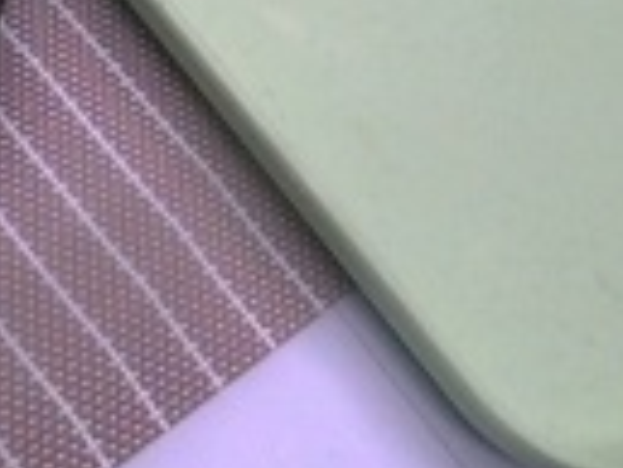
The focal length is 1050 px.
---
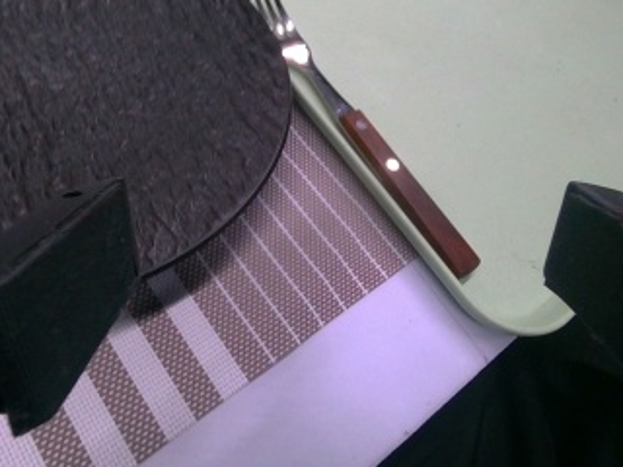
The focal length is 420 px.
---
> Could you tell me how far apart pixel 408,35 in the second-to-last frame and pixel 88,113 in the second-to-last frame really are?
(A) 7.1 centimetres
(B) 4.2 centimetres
A
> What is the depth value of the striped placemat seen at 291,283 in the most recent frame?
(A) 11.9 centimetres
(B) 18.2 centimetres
B
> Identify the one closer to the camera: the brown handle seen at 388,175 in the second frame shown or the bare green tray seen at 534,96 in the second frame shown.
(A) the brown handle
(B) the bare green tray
A
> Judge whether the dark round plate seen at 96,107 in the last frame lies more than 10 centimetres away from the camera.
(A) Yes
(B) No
A
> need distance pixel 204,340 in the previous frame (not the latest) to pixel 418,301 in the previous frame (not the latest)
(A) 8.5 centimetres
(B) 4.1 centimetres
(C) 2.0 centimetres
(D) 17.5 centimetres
B
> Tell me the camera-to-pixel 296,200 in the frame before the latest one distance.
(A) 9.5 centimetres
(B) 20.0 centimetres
B
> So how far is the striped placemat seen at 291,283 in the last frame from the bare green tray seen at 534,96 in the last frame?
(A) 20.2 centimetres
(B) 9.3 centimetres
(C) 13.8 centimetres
A
